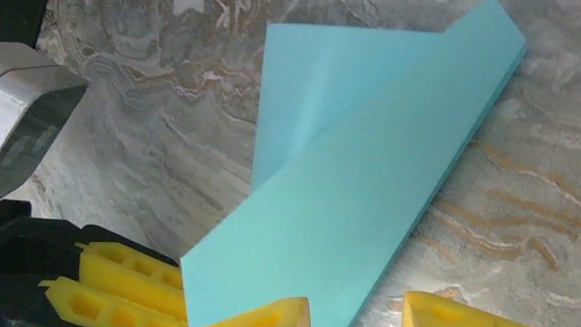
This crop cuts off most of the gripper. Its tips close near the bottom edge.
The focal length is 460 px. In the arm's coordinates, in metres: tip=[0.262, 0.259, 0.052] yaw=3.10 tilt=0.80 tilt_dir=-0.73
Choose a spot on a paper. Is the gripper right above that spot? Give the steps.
Paper: pixel (362, 139)
Where the gripper would land: (438, 279)
Gap right in the picture ≈ -0.010 m
Gap up in the picture ≈ 0.038 m
Picture right, in the arm's axes = (cos(yaw), sin(yaw)) = (cos(3.10), sin(3.10)) = (-0.999, 0.042)
Picture up, in the arm's axes = (-sin(yaw), cos(yaw)) = (-0.042, -0.999)
Move = gap right * picture right + gap up * picture up = -0.010 * (-0.999, 0.042) + 0.038 * (-0.042, -0.999) = (0.008, -0.038) m
Target = tip + move = (0.262, 0.259) + (0.008, -0.038) = (0.270, 0.221) m
Length of the move = sqrt(0.008^2 + (-0.038)^2) = 0.039 m
Lined up (within 0.02 m)? 0.039 >= 0.02, so no
